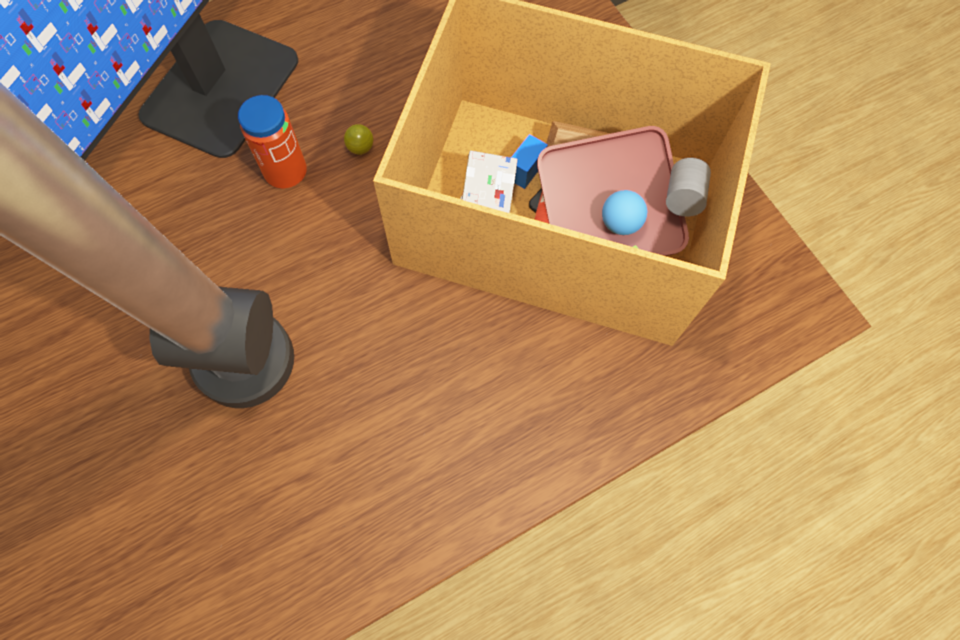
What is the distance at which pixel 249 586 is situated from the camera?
874 millimetres

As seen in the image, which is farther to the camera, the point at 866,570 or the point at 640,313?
the point at 866,570

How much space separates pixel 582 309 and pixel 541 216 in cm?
13.7

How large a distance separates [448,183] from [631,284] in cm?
34.6

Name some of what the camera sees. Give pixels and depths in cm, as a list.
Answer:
- ball [358,139]: 105.4 cm
- tray [607,173]: 96.4 cm

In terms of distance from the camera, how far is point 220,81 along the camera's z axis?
1123 millimetres

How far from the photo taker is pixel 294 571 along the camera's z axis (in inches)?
34.68

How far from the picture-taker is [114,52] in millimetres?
893

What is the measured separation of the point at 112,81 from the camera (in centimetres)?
91.0

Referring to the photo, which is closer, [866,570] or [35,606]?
[35,606]

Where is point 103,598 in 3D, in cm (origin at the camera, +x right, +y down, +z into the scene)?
(-44.6, 33.0, 86.8)

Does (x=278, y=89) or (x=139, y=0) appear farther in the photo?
(x=278, y=89)

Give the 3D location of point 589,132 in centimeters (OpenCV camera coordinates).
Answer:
(15.5, -26.6, 103.7)

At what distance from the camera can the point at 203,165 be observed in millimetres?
1081

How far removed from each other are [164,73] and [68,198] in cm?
75.0

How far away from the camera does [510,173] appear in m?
0.991

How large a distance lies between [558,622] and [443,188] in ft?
3.710

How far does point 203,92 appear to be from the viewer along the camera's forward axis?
1106 mm
